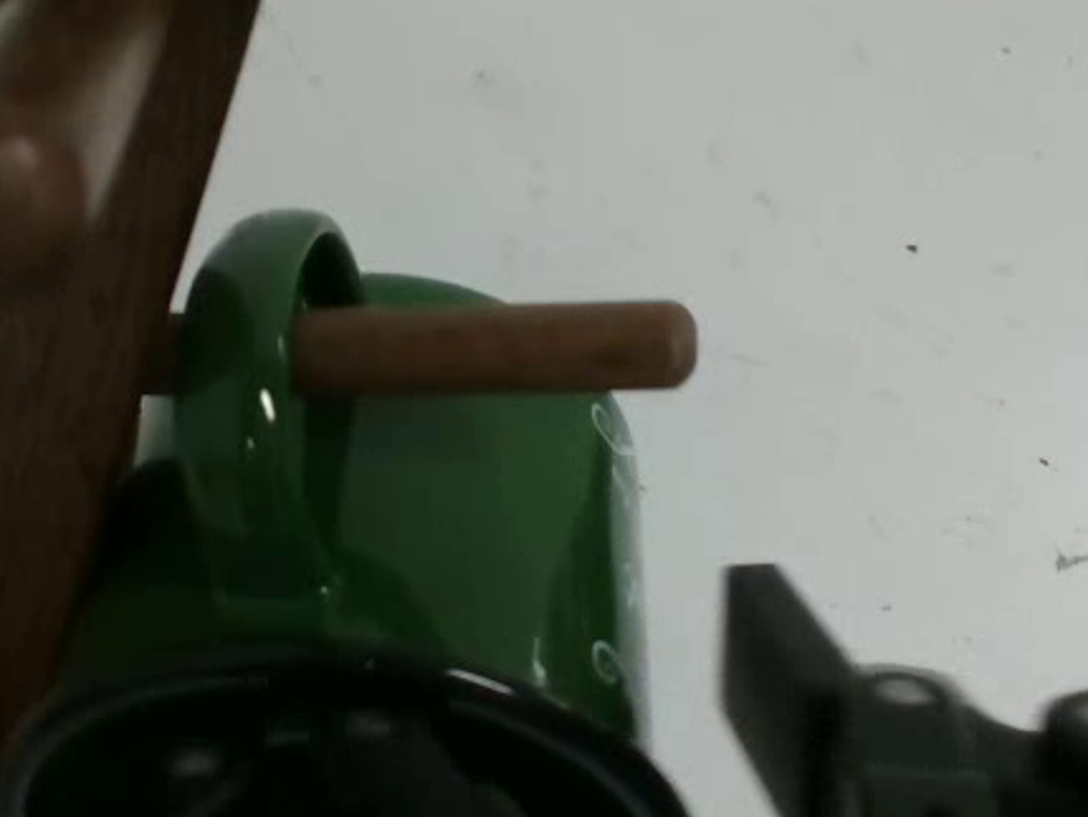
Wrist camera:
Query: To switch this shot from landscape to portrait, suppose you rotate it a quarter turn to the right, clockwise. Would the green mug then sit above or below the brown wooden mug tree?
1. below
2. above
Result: 1
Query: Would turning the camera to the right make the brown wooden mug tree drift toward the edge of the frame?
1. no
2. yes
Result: 2
